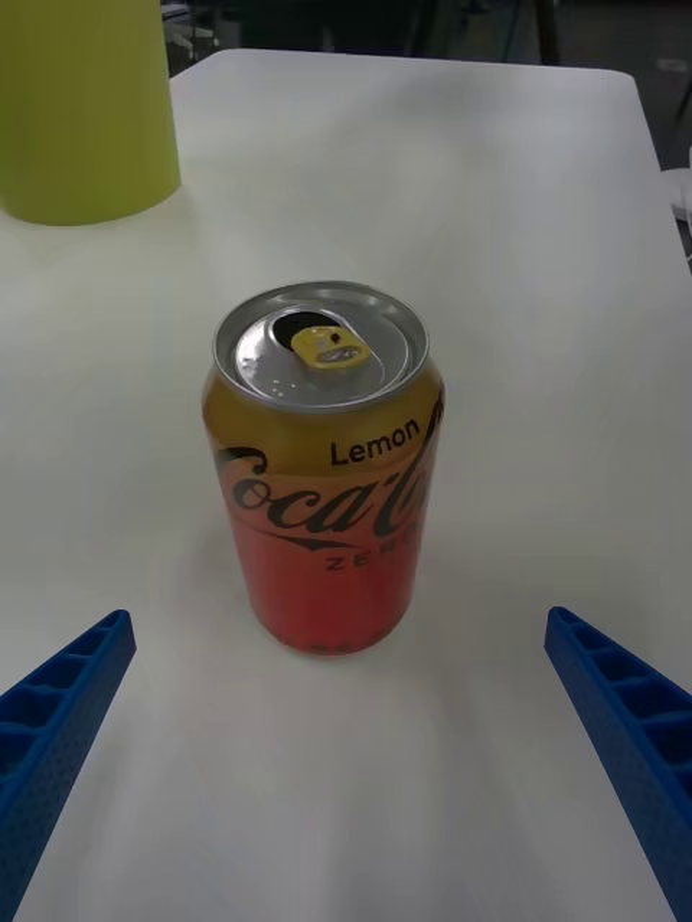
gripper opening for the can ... 62 mm
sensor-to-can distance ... 135 mm
